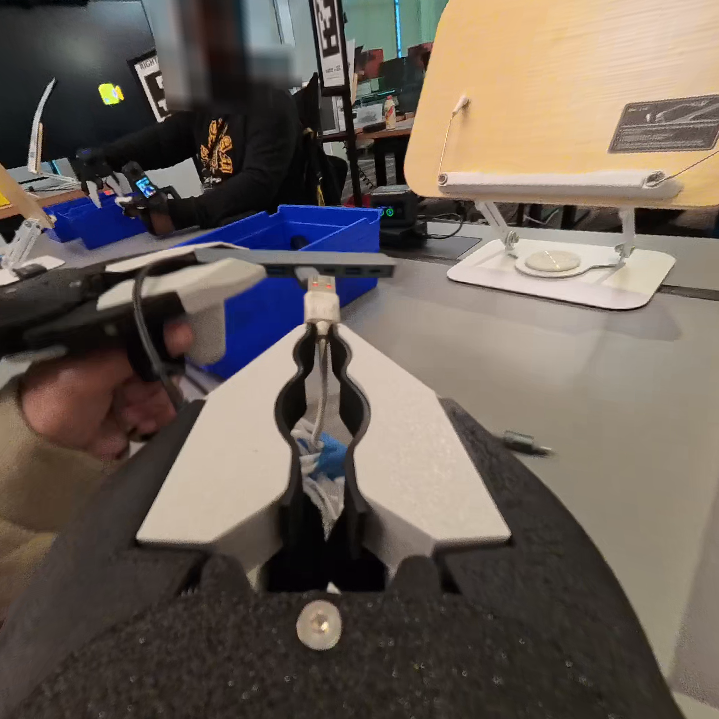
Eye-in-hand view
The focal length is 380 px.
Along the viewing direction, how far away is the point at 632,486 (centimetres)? 25.1 centimetres
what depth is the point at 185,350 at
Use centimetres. 20.8 centimetres
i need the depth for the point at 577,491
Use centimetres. 25.2 centimetres
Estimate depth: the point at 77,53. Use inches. 110.1 inches
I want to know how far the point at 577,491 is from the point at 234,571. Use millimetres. 255 millimetres
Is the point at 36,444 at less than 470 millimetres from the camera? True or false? true
